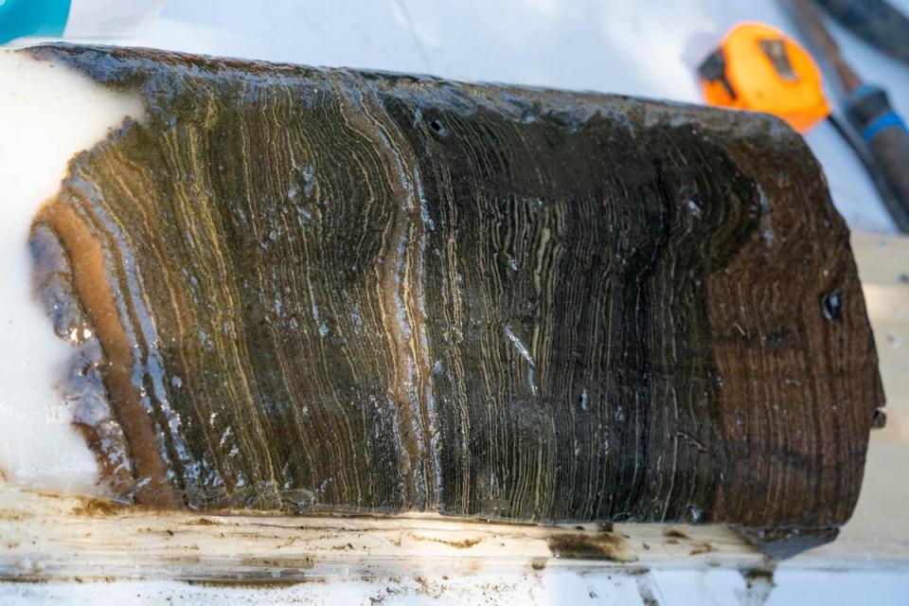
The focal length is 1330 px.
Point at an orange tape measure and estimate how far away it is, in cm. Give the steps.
Pixel: (765, 76)
Endpoints: (711, 53), (829, 106)
Span in the image = √((829 - 711)² + (106 - 53)²) = 129 px
Actual span ≈ 6.9 cm
Distance from the camera = focal length × actual span / span in the image = 1330 × 6.9 / 129 = 71.1 cm
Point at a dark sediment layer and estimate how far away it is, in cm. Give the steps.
Pixel: (457, 298)
Endpoints: (40, 239), (875, 358)
Span in the image = √((875 - 40)² + (358 - 239)²) = 843 px
Actual span ≈ 31.4 cm
Distance from the camera = focal length × actual span / span in the image = 1330 × 31.4 / 843 = 49.5 cm
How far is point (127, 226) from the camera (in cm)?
45.8
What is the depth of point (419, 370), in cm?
48.3
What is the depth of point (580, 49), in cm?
71.0
